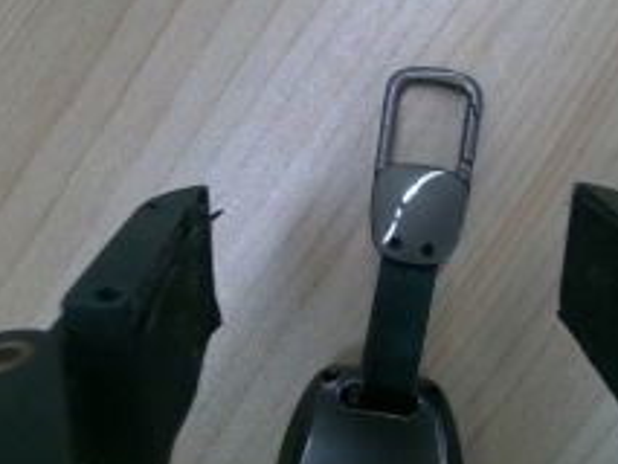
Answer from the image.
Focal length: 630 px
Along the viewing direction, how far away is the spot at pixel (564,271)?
105mm
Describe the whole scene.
A keychain-like item with a metal clip, a dark strap and a glossy case lies on a light wood-grain surface. Dark gripper fingers are visible at the left and right edges of the photo, with the item between them.
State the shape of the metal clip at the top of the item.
It is a rounded rectangular loop.
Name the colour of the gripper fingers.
black
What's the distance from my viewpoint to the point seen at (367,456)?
130mm
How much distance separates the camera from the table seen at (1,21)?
151mm
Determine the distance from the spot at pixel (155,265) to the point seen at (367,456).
74mm
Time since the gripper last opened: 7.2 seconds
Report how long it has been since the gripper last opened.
It has been 7.2 seconds since the gripper last opened.
